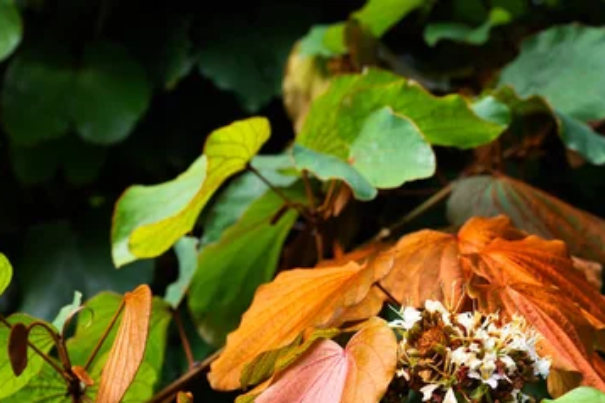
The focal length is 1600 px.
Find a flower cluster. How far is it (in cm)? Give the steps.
Pixel: (470, 363)
Opposite edges: (390, 324), (529, 398)
Size in the image = sqrt((529 - 390)^2 + (398 - 324)^2) = 157 px
Physical size ≈ 6.8 cm
Depth = focal length * physical size / size in the image = 1600 * 6.8 / 157 = 69.3 cm
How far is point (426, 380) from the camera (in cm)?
69.3
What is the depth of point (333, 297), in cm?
77.4
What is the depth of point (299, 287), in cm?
79.0
